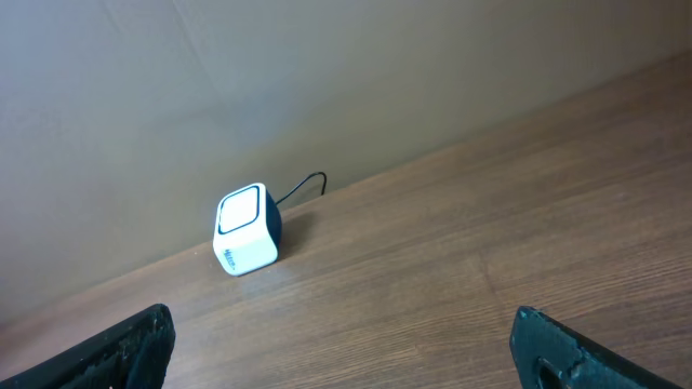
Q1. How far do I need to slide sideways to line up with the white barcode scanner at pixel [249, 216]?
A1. Should be 0.142 m left.

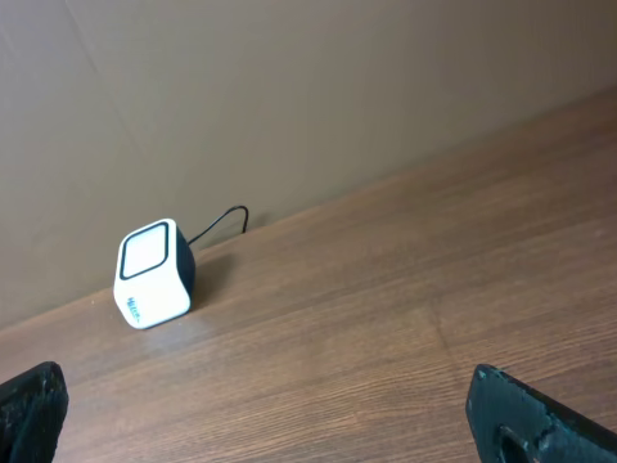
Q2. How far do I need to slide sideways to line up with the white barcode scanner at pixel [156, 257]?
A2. Should be 0.142 m left.

